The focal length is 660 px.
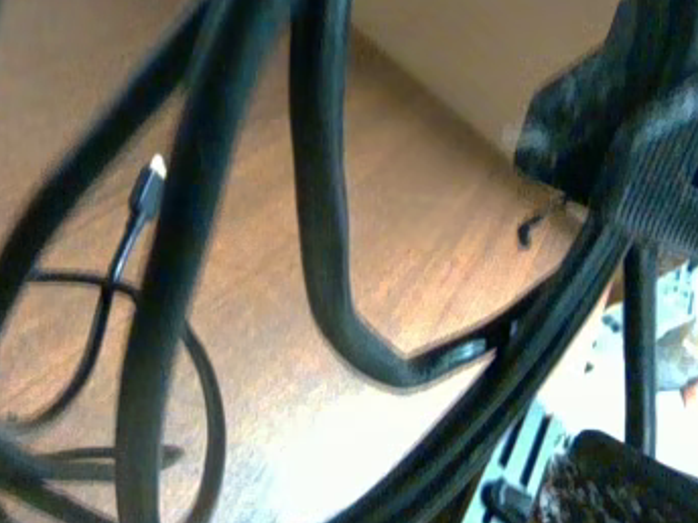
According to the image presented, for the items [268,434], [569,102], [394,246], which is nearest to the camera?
[569,102]

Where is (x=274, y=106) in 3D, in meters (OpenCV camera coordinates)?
(-0.077, -0.159, 0.664)

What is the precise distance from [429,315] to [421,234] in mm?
99

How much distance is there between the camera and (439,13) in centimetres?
83.0

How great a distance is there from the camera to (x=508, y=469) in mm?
500

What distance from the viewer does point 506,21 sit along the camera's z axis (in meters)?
0.80

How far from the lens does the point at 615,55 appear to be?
0.11 m

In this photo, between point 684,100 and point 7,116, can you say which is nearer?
point 684,100

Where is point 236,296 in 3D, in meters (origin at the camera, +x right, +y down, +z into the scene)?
(-0.086, 0.026, 0.491)

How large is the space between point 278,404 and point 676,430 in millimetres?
2383

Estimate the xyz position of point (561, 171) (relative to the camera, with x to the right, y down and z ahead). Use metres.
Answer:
(0.035, -0.016, 0.117)

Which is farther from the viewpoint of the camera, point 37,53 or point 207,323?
point 37,53

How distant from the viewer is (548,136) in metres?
0.12

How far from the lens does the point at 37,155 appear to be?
1.525 ft

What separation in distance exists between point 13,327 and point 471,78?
0.65 metres

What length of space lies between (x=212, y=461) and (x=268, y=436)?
46 millimetres

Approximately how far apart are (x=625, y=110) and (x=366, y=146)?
607 mm

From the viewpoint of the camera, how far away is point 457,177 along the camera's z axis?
2.532 feet

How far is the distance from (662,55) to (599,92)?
0.034 ft

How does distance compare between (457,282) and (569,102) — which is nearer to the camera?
(569,102)

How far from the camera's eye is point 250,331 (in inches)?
18.86

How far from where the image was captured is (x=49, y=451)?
35.2 cm

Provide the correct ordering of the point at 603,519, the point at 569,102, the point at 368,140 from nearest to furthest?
1. the point at 603,519
2. the point at 569,102
3. the point at 368,140
